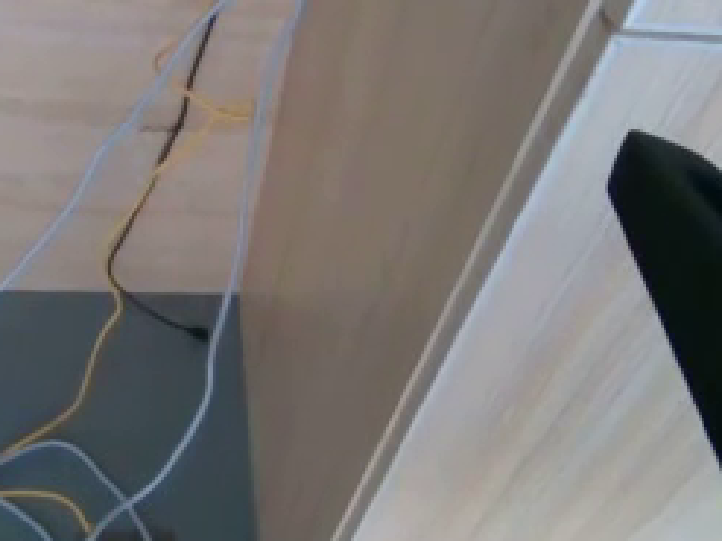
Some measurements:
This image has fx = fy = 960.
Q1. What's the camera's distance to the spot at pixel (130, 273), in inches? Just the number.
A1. 46.8

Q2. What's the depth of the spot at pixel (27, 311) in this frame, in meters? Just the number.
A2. 1.162

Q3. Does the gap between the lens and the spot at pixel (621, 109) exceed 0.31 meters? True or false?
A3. true

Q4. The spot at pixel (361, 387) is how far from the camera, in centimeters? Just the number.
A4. 71.1

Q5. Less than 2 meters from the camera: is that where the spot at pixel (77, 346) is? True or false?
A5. true

